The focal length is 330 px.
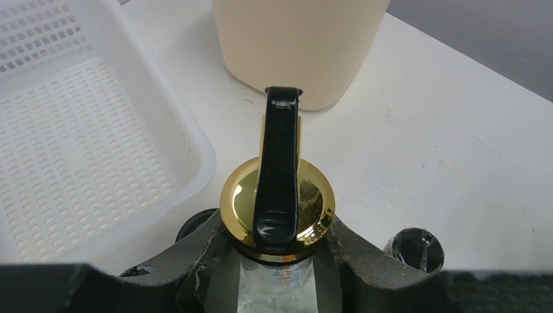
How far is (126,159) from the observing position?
1.333 feet

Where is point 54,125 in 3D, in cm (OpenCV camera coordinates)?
(-28.3, -4.0, 42.8)

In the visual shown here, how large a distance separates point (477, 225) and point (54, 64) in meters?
0.585

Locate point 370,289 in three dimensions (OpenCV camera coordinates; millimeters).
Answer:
(15, 22, 53)

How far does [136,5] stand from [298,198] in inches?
22.53

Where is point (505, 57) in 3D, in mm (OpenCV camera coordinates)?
(382, -165, 549)

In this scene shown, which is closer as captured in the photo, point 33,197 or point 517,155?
point 33,197

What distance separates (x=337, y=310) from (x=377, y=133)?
385 mm

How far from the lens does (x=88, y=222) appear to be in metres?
0.366

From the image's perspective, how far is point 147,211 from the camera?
0.268 meters

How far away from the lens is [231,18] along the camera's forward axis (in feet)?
1.234

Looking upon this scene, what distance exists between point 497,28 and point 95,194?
632mm

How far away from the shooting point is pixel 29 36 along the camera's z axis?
16.93 inches

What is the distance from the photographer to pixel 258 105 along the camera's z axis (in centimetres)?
45.7

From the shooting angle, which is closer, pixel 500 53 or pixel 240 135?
pixel 240 135

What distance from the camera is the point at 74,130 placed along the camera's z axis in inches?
16.71

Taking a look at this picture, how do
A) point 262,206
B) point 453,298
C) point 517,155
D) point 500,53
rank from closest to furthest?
1. point 453,298
2. point 262,206
3. point 517,155
4. point 500,53

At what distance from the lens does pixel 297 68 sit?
1.260ft

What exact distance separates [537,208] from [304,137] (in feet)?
0.977

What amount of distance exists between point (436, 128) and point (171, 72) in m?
0.378

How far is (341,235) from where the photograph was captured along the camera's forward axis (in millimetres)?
98

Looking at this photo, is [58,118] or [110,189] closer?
[110,189]

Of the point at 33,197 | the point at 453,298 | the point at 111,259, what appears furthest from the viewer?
the point at 33,197
